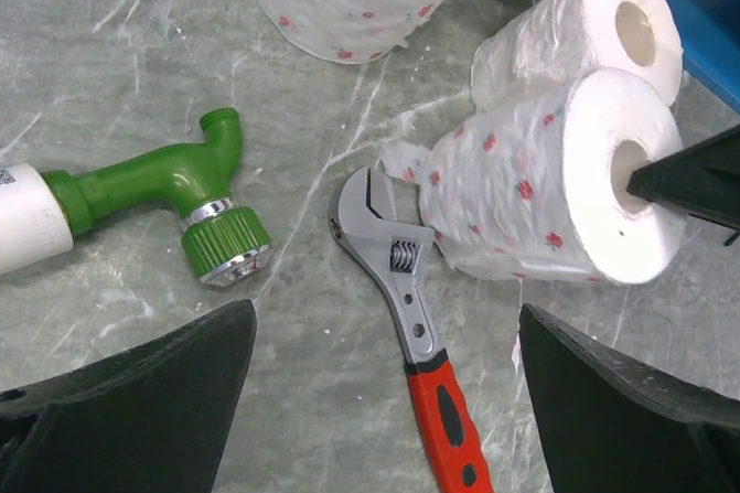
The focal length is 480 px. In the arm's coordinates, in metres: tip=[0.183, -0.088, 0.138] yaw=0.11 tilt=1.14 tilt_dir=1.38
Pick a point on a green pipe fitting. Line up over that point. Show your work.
Green pipe fitting: pixel (181, 199)
Spot straight below the gripper: (263, 319)
Gap right in the picture ≈ -0.048 m
Gap up in the picture ≈ 0.054 m
Picture right, in the arm's axes = (cos(yaw), sin(yaw)) = (cos(0.11), sin(0.11)) = (0.994, 0.110)
Picture up, in the arm's axes = (-sin(yaw), cos(yaw)) = (-0.110, 0.994)
Move = gap right * picture right + gap up * picture up = -0.048 * (0.994, 0.110) + 0.054 * (-0.110, 0.994) = (-0.054, 0.048) m
Goal = tip + move = (0.183, -0.088) + (-0.054, 0.048) = (0.129, -0.040) m
Distance to move = sqrt((-0.054)^2 + 0.048^2) = 0.072 m
Lined up already (within 0.02 m)? 0.072 >= 0.02, so no
